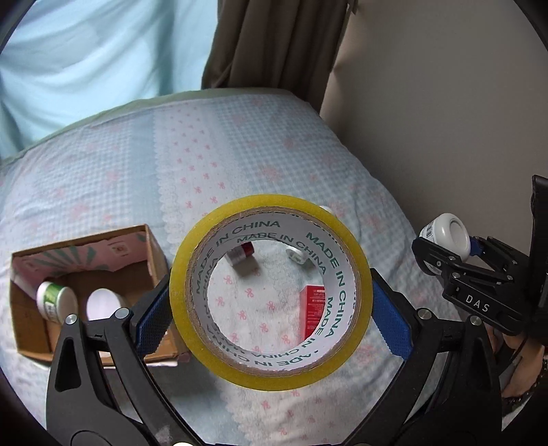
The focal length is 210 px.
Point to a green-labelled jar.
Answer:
(55, 298)

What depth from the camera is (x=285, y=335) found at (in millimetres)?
281

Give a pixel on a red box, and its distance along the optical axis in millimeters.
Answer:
(312, 309), 278 millimeters

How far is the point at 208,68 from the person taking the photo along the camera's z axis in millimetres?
614

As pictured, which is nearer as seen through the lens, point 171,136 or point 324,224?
point 324,224

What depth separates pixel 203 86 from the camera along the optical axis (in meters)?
0.69

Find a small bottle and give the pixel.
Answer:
[298, 257]

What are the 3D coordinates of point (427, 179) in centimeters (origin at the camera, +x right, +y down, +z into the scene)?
(45.7, -9.0, 49.8)

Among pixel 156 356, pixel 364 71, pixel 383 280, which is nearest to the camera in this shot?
pixel 383 280

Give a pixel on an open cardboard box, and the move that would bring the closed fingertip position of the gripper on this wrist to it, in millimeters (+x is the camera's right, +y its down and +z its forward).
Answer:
(151, 254), offset (-146, 19, 87)

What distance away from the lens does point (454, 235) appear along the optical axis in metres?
0.15

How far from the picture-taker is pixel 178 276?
0.08 m

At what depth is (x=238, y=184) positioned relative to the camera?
1.377ft

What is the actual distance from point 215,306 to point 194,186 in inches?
9.09

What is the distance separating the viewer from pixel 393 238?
0.41 metres

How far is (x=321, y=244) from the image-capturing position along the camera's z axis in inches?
4.26

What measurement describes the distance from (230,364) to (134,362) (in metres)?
0.04

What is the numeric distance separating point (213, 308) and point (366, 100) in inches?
30.10

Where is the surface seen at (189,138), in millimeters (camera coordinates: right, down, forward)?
(-206, -173, 467)

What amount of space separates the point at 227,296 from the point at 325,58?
82.7cm
